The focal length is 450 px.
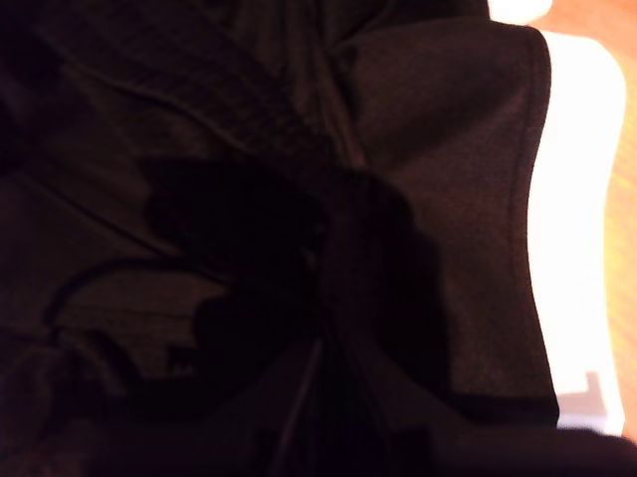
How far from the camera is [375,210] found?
158mm

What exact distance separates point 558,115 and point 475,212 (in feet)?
0.187

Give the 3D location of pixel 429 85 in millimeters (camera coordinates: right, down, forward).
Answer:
(38, -56, 165)

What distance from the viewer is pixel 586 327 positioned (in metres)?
0.165

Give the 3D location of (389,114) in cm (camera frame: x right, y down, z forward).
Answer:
(2.4, -4.5, 16.5)

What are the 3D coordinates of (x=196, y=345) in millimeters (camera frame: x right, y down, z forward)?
(-44, 37, 155)

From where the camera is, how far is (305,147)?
0.162m

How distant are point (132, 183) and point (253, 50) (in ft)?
0.224

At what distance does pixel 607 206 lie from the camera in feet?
0.561

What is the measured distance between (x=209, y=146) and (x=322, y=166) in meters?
0.044

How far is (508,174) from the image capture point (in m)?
0.157

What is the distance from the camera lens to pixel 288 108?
0.548 ft

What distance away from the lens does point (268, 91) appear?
16.9 centimetres

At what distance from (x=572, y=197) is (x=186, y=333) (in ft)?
0.489

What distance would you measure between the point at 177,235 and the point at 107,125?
0.054 metres

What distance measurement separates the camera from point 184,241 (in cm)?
16.3

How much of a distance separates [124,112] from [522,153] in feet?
0.485

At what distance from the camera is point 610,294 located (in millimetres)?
167
